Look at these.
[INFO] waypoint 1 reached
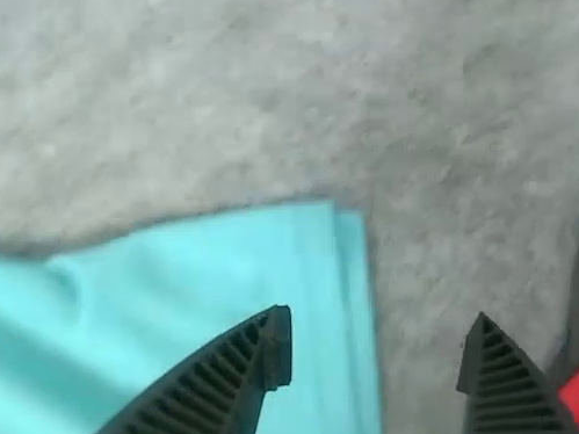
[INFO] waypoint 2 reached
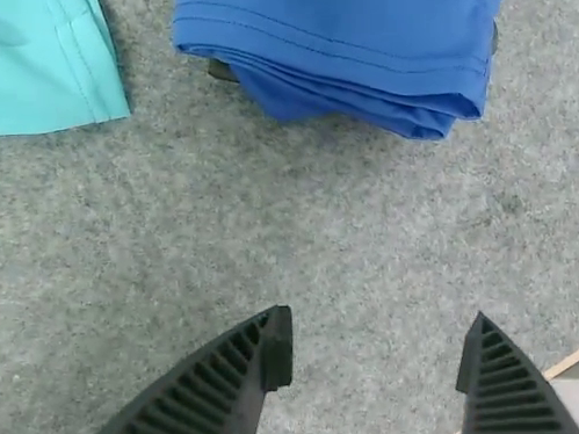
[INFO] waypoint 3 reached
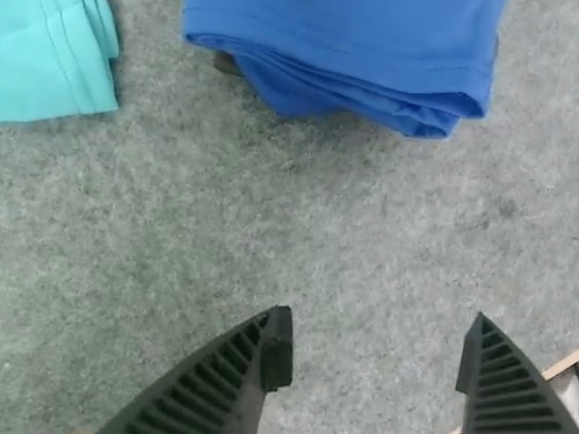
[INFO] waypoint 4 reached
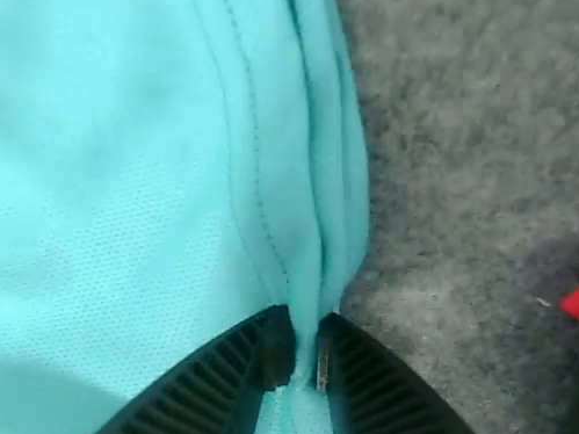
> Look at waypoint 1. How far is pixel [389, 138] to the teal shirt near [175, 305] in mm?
94 mm
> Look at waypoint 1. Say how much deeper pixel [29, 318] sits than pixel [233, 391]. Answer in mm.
84 mm
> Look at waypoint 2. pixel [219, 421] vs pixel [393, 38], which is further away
pixel [393, 38]
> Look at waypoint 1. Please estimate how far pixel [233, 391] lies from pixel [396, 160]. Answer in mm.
105 mm
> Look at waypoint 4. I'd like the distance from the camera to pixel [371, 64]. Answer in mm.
117 mm
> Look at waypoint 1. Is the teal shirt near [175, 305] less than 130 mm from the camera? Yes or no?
no
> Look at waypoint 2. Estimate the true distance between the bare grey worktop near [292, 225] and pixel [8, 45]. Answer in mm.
160 mm
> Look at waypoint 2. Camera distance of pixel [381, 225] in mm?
293 mm
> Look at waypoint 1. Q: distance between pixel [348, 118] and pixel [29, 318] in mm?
128 mm
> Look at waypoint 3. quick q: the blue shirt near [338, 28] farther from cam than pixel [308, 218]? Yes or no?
no
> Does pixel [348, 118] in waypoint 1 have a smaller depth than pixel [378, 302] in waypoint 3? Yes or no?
yes
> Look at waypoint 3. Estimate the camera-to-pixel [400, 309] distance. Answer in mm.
291 mm
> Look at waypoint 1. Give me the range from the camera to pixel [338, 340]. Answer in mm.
182 mm
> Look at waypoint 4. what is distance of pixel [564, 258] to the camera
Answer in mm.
125 mm
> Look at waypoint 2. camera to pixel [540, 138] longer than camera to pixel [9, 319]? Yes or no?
yes
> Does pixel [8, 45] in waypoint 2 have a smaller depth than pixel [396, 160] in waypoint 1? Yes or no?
no
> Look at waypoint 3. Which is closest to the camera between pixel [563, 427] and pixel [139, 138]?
pixel [563, 427]
